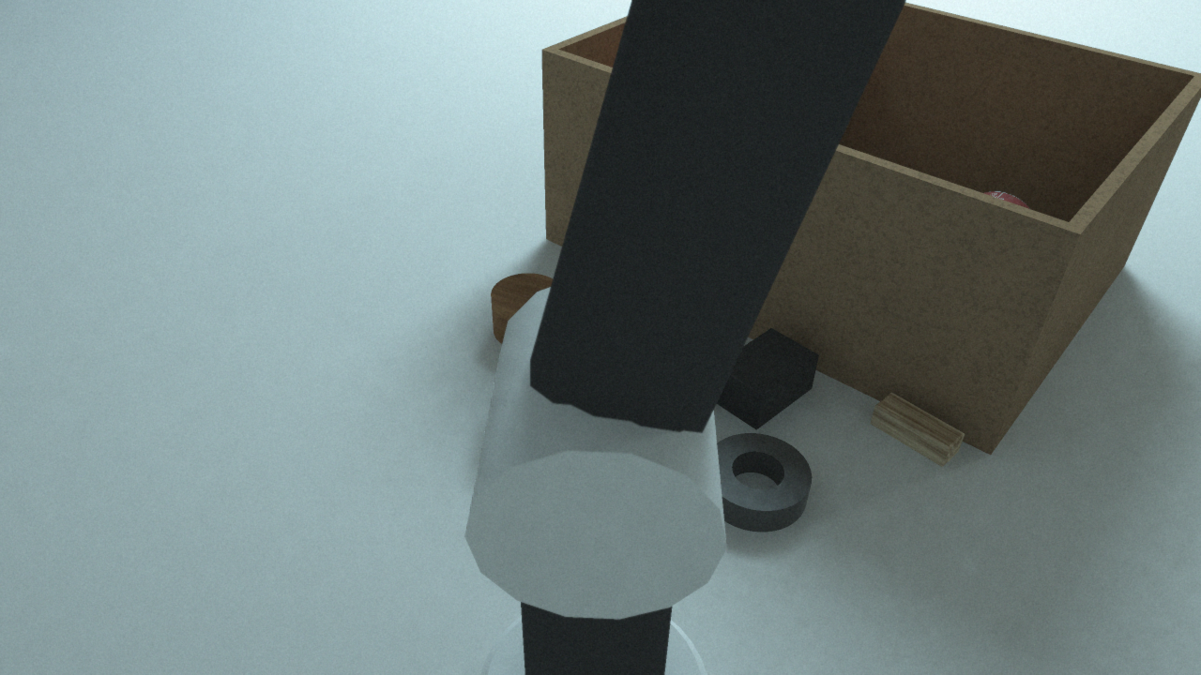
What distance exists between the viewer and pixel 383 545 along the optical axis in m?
0.527

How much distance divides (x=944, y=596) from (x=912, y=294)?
0.612 ft

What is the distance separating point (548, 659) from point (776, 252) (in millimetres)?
205

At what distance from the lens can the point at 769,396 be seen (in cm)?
59.6

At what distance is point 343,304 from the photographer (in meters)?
0.712

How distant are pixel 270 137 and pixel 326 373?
0.404 m

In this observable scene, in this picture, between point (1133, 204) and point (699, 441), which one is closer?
point (699, 441)

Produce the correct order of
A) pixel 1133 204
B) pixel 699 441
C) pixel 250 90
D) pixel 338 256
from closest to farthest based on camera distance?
pixel 699 441, pixel 1133 204, pixel 338 256, pixel 250 90

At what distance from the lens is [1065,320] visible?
60.2cm

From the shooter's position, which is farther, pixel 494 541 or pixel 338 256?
pixel 338 256

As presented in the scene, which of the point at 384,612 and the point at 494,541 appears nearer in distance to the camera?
the point at 494,541

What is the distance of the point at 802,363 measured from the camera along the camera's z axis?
61.4 centimetres

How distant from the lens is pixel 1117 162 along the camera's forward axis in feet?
2.400

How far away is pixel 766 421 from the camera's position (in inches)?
24.07

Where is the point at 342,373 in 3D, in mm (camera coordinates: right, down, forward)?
(-186, 26, 646)

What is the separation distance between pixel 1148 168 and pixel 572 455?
21.03 inches

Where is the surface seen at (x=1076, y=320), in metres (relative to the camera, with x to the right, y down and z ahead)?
(0.347, -0.013, 0.657)

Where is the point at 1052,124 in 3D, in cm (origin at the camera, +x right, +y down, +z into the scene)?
(37.7, -17.8, 75.1)

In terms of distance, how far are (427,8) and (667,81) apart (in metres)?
1.151

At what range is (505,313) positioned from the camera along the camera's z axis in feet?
2.146

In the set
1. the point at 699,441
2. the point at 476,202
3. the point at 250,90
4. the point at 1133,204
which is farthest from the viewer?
the point at 250,90

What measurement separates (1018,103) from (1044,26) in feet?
1.974

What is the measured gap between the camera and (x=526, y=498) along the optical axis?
0.275 metres
